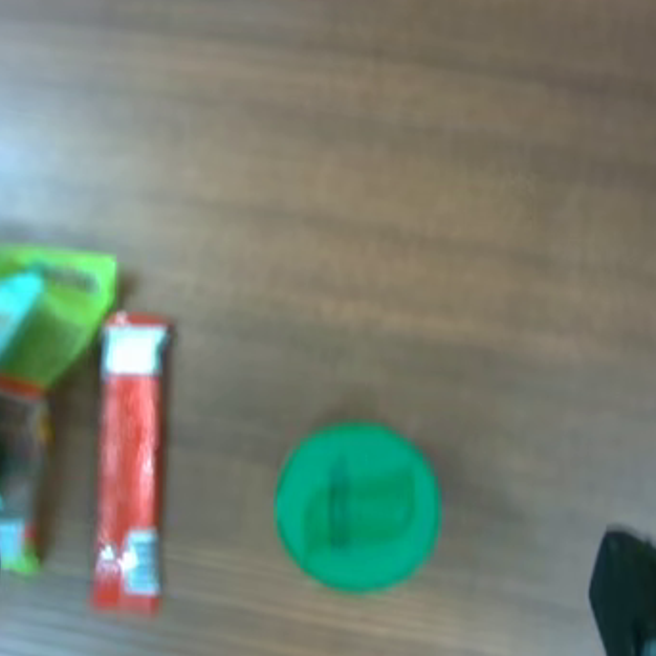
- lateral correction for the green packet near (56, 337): left
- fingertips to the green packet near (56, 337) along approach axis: 22.5 cm
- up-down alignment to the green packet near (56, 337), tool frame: down by 6.9 cm
